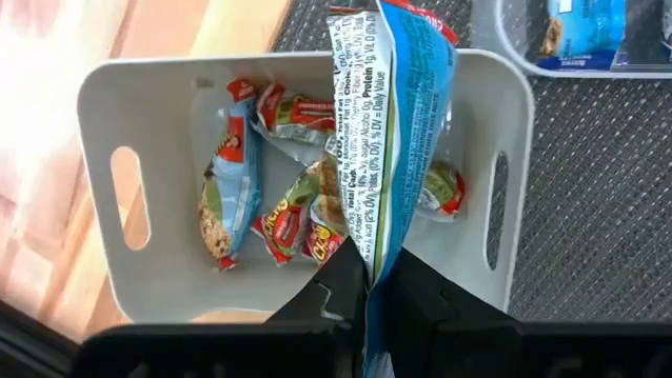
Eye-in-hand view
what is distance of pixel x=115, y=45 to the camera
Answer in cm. 22.3 centimetres
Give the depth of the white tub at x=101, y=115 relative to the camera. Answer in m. 0.161 metres
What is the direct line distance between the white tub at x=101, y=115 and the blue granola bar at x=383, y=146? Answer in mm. 151 millimetres
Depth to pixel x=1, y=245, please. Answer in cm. 28.4 centimetres
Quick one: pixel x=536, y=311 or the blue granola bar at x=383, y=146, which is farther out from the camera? pixel x=536, y=311
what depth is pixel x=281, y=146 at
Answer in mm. 209 millimetres
